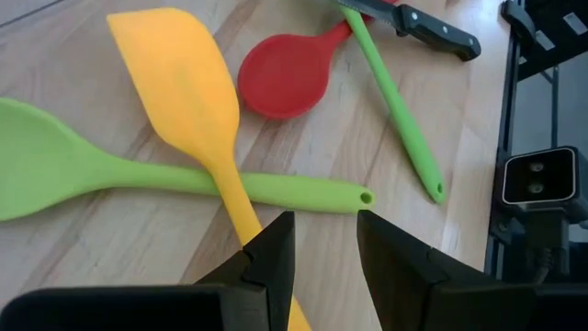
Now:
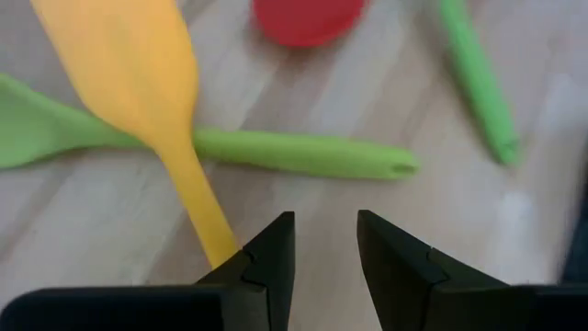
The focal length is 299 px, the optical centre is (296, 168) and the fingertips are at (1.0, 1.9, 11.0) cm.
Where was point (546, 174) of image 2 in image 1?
[466, 209]
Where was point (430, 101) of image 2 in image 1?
[379, 155]
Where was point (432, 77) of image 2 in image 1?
[379, 136]
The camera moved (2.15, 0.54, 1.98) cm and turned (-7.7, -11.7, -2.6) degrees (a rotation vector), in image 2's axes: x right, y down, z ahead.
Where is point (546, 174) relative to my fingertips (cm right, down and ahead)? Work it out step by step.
Match in image 1: (466, 209)
Lens distortion: small
With the camera's turn undone = (466, 209) rotated by (7.7, 11.7, 2.6) degrees = (554, 182)
Parallax in x = 554 - 546 = 8 px, too small to triangulate
Estimated depth ~ 16.8 cm
Right of the camera ~ 14.3 cm
Down from the camera ~ 0.3 cm
Offset = (right, down, depth) - fingertips = (14.3, 0.3, 16.8) - (1.0, 1.9, 11.0) = (13.3, -1.6, 5.8) cm
Between the fingers? no
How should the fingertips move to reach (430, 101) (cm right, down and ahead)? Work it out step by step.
Match in image 1: (379, 155)
Lens distortion: small
With the camera's turn undone = (379, 155) rotated by (7.7, 11.7, 2.6) degrees = (453, 117)
Parallax in x = 453 - 430 = 23 px
Pixels from centre = 453 - 296 = 157 px
Depth = (focal length * move right - pixels from centre * move ahead) / parallax = (299 * 2.15 - 157 * 1.98) / 23 = (642.85 - 310.86) / 23 = 331.99 / 23 = 14.4 cm
Right of the camera = (x - centre x) * depth / focal length = (430 - 296) * 14.4 / 299 = 6.5 cm
Down from the camera = (y - centre y) * depth / focal length = (101 - 168) * 14.4 / 299 = -3.2 cm
Offset = (right, down, depth) - fingertips = (6.5, -3.2, 14.4) - (1.0, 1.9, 11.0) = (5.5, -5.1, 3.4) cm
Between the fingers? no
